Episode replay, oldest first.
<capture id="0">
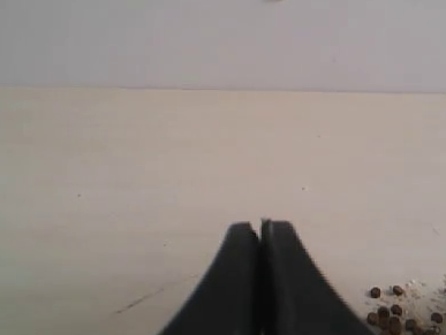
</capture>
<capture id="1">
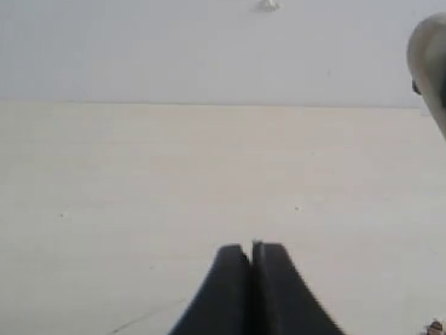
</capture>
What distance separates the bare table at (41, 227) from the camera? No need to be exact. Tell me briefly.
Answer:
Close to 48 centimeters.
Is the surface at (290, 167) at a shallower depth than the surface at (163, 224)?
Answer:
no
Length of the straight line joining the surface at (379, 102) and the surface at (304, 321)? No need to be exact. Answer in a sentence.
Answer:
It's about 68 centimeters.
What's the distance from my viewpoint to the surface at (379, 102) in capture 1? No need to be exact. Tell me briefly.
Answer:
Depth: 74 centimeters.
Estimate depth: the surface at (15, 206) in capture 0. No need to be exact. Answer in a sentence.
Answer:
That's 48 centimeters.
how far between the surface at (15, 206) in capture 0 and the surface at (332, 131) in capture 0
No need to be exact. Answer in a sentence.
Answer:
It comes to 34 centimeters.
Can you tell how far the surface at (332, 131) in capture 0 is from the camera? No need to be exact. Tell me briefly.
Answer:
Roughly 63 centimeters.
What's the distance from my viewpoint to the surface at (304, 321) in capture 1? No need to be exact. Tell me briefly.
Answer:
Approximately 9 centimeters.
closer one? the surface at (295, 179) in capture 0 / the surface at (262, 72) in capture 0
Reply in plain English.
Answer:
The surface at (295, 179) in capture 0, by the look of it.
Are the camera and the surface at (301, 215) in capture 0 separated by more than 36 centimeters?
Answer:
yes
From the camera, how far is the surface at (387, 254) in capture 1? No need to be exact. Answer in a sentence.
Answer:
The surface at (387, 254) in capture 1 sits about 48 centimeters away.
